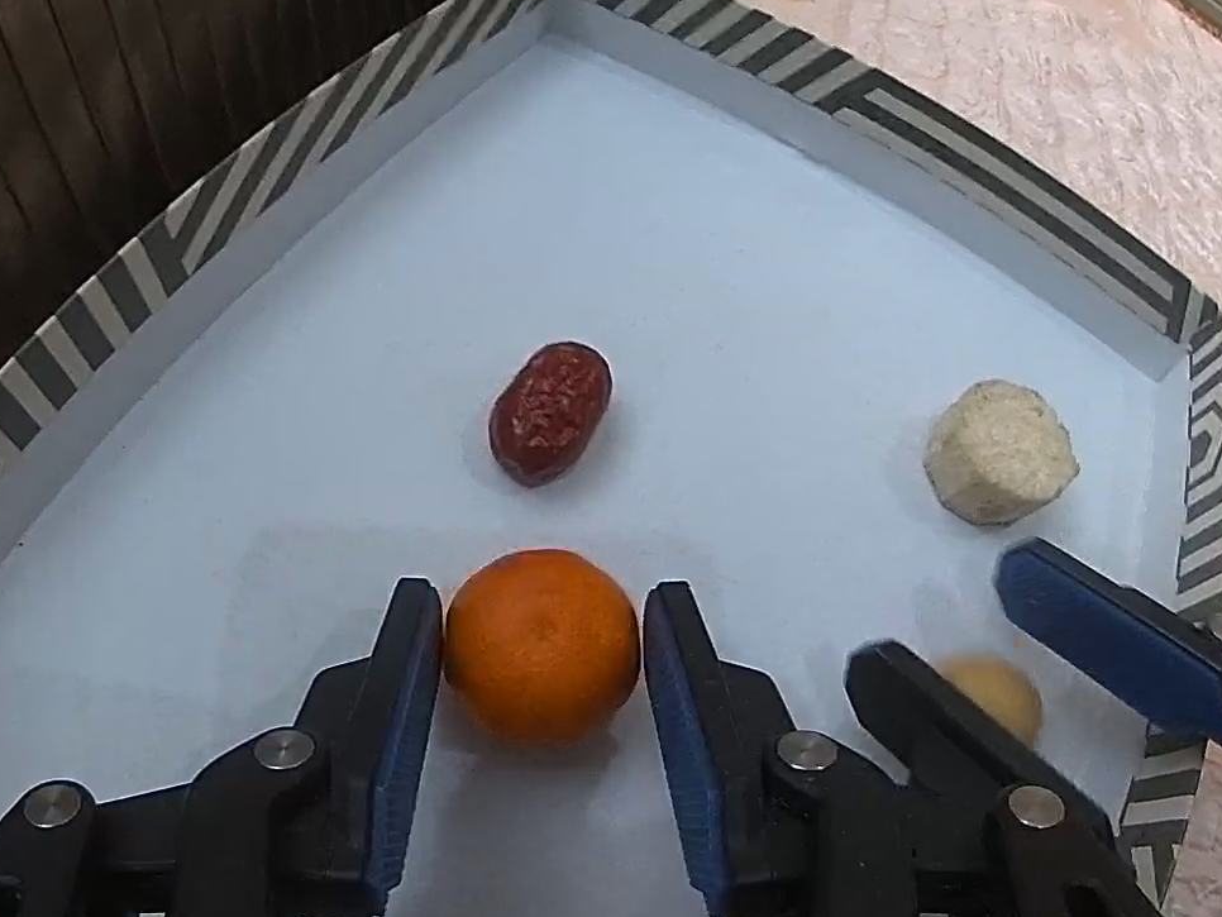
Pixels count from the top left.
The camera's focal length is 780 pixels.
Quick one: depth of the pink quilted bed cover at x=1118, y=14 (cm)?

~32.4 cm

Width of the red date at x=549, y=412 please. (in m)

~0.018 m

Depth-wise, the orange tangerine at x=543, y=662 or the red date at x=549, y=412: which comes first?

The orange tangerine

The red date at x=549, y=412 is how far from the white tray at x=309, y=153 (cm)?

~8.1 cm

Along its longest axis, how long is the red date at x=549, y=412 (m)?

~0.029 m

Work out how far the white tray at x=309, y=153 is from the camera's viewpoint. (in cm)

~16.2 cm

